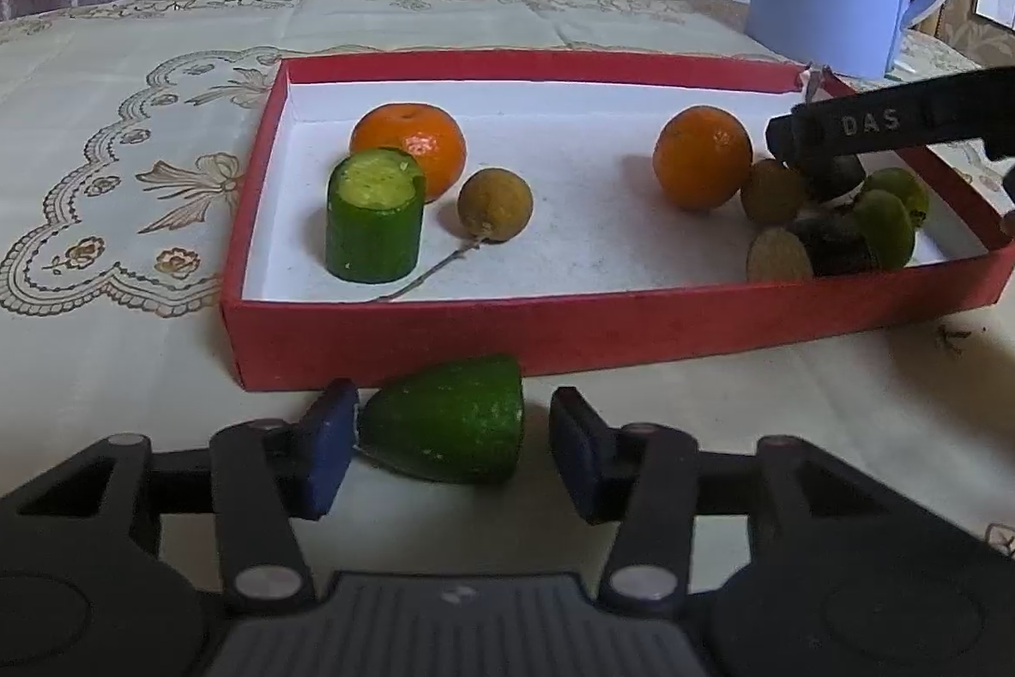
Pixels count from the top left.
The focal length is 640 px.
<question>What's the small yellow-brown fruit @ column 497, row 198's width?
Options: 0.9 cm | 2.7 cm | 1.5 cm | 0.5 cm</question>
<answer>2.7 cm</answer>
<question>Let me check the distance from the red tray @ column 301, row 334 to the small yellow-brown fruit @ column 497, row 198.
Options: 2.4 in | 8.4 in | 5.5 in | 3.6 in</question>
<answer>3.6 in</answer>
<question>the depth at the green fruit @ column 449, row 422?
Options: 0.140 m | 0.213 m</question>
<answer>0.140 m</answer>
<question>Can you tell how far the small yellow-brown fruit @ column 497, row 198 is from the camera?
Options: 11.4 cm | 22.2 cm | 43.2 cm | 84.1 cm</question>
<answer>22.2 cm</answer>
